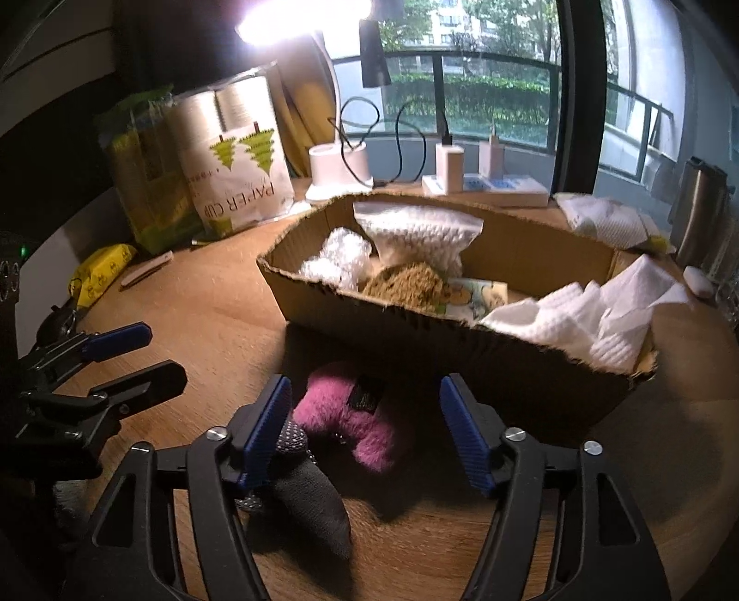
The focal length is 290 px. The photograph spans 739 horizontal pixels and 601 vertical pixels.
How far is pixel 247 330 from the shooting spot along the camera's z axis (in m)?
0.236

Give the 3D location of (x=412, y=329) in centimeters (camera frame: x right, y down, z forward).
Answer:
(2.5, 1.5, 14.6)

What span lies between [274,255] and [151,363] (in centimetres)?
16.8

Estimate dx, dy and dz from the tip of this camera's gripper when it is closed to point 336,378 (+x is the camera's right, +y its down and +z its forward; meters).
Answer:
(-0.017, 0.007, 0.028)

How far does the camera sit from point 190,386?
0.196m

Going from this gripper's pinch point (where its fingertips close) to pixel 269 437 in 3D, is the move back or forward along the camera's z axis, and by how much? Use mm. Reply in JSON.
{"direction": "back", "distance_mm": 44}

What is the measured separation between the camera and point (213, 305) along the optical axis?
265mm

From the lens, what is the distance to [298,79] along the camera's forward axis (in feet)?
1.131

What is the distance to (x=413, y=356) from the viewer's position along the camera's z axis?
0.167 meters

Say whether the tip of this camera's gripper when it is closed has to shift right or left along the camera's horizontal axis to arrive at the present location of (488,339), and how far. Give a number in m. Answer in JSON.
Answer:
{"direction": "right", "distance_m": 0.056}

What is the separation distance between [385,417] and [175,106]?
15.94 inches

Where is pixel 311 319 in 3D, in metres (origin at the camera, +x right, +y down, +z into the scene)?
(-0.039, 0.013, 0.204)

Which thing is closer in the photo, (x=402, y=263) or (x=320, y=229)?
(x=402, y=263)

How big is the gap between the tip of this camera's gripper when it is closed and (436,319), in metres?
0.043

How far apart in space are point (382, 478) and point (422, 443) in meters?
0.032

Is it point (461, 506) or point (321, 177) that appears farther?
point (321, 177)

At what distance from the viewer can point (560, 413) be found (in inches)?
5.42

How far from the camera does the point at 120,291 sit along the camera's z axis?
31.1cm

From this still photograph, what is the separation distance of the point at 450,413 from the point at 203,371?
0.199 metres

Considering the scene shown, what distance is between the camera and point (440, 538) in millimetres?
109

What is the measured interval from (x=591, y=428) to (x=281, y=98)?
1.850ft

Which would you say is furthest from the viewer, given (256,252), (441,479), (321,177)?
(321,177)

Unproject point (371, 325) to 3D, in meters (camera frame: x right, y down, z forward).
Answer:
(0.004, 0.014, 0.162)

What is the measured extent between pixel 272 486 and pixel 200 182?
0.359 meters

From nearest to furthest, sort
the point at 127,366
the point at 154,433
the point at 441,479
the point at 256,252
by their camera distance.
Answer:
the point at 441,479 → the point at 154,433 → the point at 127,366 → the point at 256,252

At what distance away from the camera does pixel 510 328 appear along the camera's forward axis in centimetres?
14.5
